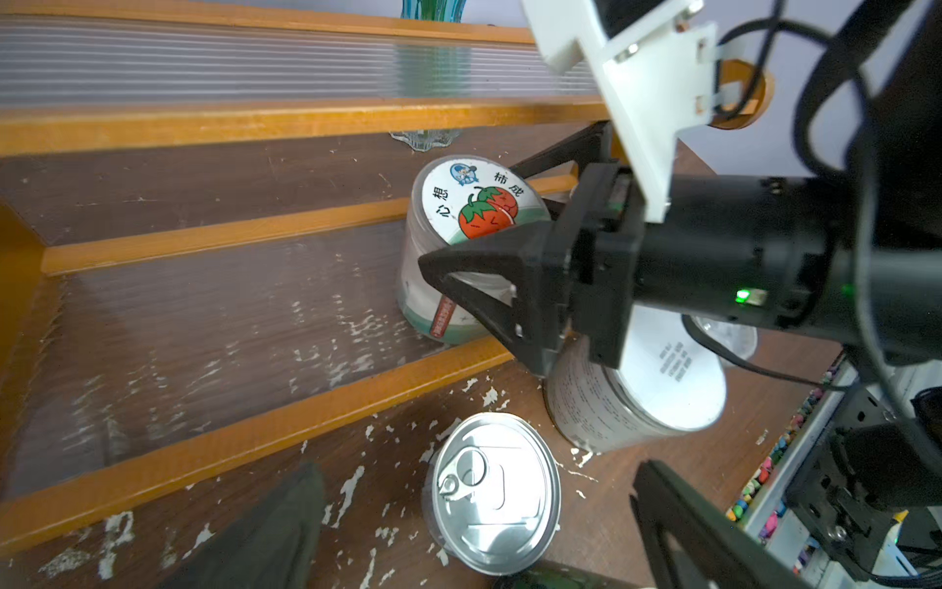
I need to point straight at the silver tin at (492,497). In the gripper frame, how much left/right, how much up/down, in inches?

0.4 in to the right, 3.5 in down.

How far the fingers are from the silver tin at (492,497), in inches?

4.1 in.

